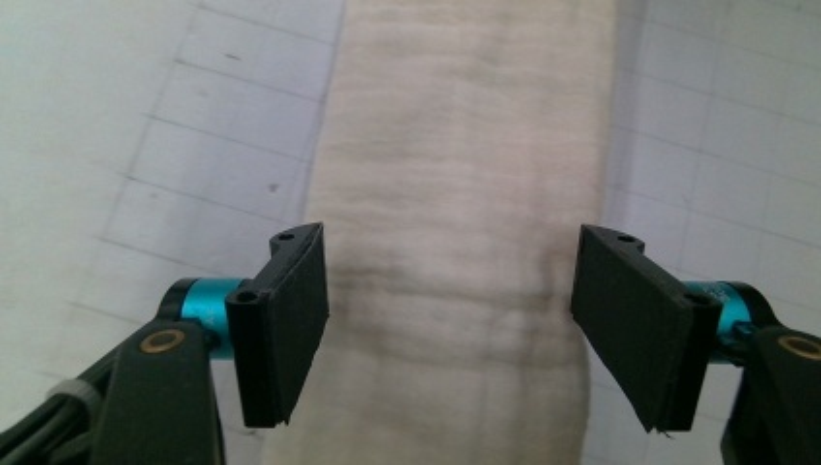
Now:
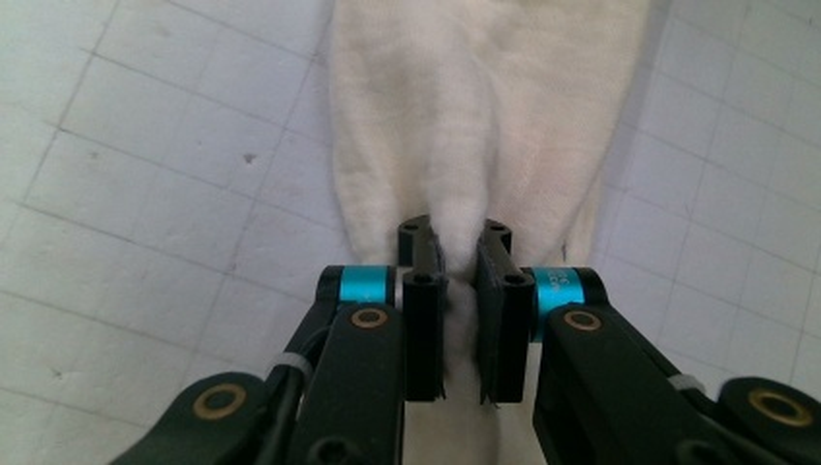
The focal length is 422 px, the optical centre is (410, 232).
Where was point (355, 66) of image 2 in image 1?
[356, 102]
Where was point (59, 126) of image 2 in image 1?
[128, 176]
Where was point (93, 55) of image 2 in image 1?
[152, 118]
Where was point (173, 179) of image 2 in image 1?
[213, 210]
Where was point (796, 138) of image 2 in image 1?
[798, 121]
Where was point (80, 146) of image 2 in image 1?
[143, 189]
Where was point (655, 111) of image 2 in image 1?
[641, 110]
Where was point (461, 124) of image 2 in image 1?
[446, 140]
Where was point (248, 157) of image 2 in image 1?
[273, 187]
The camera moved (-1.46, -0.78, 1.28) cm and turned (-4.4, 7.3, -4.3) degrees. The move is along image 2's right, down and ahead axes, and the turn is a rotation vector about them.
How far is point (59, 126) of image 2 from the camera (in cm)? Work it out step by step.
Same point in image 1: (128, 176)
Lens distortion: small
Corrected for the turn = (128, 176) rotated by (4.4, -7.3, 4.3) degrees = (44, 109)
Disparity in y = 109 - 126 = -17 px
Pixels from centre = 109 - 232 = -123 px
Depth = (focal length * move down - pixels from centre * move ahead) / disparity = (422 * (-0.78) - (-123) * 1.28) / (-17) = (-329.16 - (-157.44)) / (-17) = -171.72 / (-17) = 10.1 cm
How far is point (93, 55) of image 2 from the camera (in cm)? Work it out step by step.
Same point in image 1: (152, 118)
Lens distortion: small
Corrected for the turn = (152, 118) rotated by (4.4, -7.3, 4.3) degrees = (75, 46)
Disparity in x = 75 - 93 = -18 px
Pixels from centre = 75 - 410 = -335 px
Depth = (focal length * move right - pixels from centre * move ahead) / disparity = (422 * (-1.46) - (-335) * 1.28) / (-18) = (-616.12 - (-428.8)) / (-18) = -187.32 / (-18) = 10.4 cm
